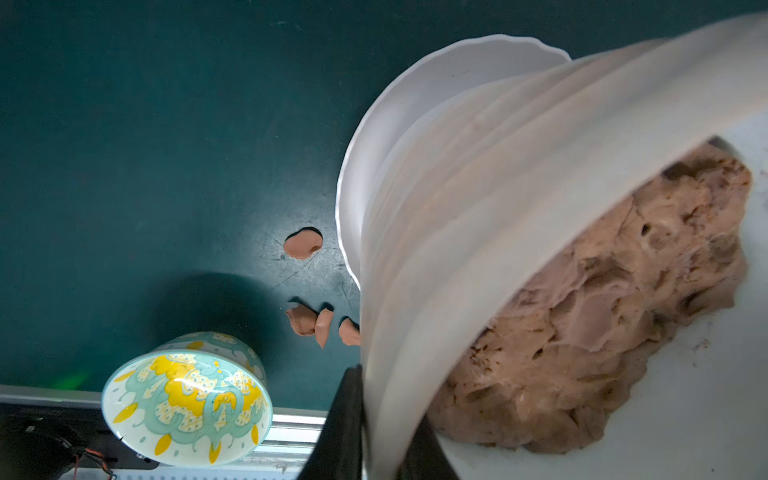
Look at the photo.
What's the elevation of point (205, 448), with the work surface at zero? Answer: It's 36 mm up.
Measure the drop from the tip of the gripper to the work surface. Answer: I'd estimate 141 mm.
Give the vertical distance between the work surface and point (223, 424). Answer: Its height is 23 mm.
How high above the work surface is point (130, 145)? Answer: It's 0 mm up.
